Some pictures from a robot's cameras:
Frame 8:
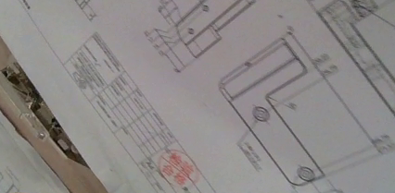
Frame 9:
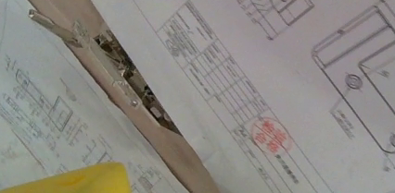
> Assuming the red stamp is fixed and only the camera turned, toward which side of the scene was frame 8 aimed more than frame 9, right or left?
right
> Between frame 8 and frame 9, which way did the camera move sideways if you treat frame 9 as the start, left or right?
right
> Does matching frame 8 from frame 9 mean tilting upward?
yes
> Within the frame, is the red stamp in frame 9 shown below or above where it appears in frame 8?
above
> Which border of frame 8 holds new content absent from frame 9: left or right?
right
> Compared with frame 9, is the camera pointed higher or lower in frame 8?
higher
